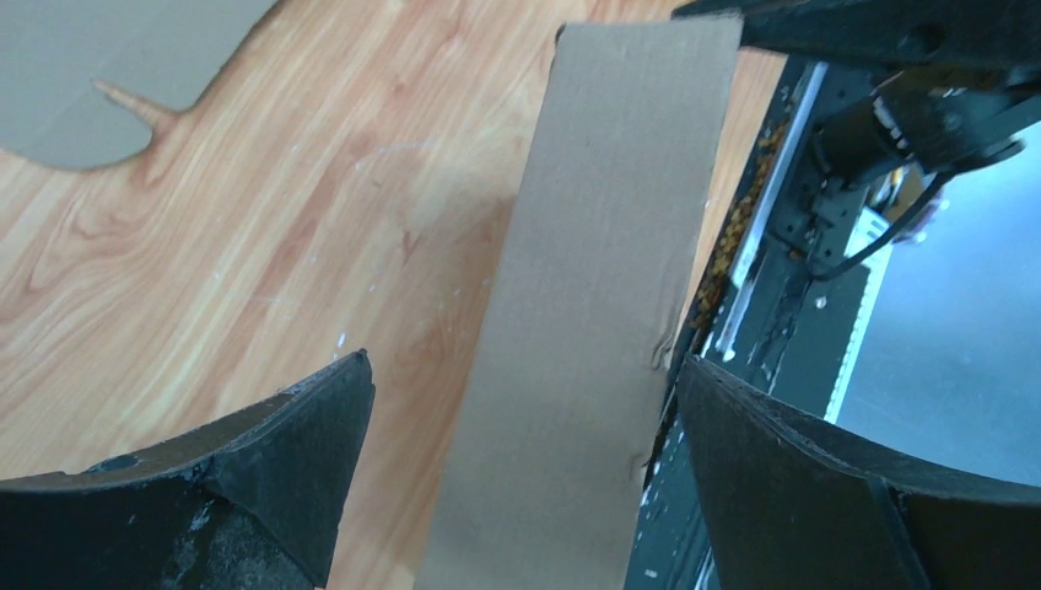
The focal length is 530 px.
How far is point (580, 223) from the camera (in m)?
0.169
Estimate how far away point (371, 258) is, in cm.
34.7
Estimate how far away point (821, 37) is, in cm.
15.1
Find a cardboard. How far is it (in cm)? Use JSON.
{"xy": [537, 507], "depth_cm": 16.0}
